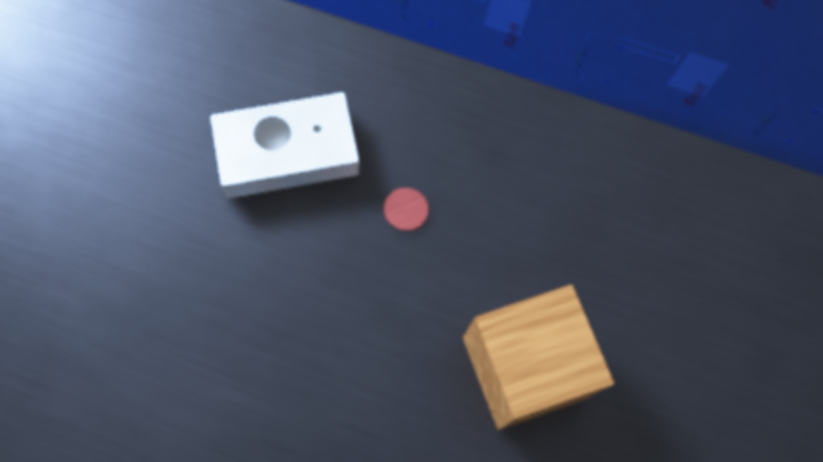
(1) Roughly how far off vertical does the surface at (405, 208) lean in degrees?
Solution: 90
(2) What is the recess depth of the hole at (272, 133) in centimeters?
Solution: 1.0
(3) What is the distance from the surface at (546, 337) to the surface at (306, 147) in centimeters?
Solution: 15.7
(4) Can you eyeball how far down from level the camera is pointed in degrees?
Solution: 72
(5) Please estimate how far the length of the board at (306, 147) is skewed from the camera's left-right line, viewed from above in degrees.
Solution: 12
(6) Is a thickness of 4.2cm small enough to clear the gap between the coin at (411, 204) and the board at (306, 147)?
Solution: No
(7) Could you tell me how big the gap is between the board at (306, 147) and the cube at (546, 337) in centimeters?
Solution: 10.3
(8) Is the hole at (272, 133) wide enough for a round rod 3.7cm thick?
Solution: No
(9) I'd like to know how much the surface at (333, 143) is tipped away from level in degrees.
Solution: 0
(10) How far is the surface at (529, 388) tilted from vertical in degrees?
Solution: 90
